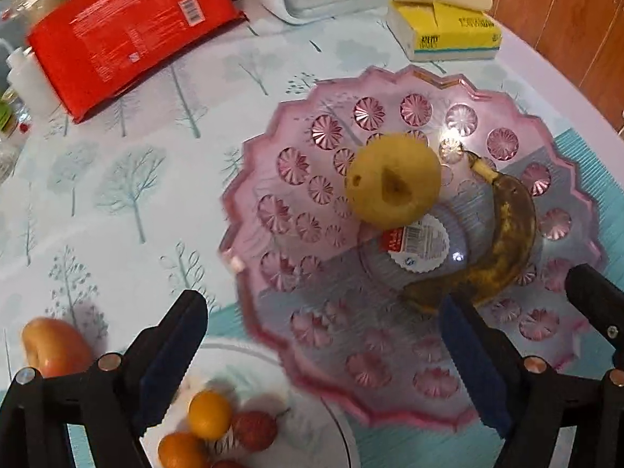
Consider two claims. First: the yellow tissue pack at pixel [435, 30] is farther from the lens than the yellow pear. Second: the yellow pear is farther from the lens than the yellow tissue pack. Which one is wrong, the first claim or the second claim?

the second claim

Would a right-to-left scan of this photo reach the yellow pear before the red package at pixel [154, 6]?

yes

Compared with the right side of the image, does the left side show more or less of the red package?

more

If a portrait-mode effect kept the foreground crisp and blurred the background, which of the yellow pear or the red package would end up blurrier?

the red package

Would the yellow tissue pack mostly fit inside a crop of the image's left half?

no

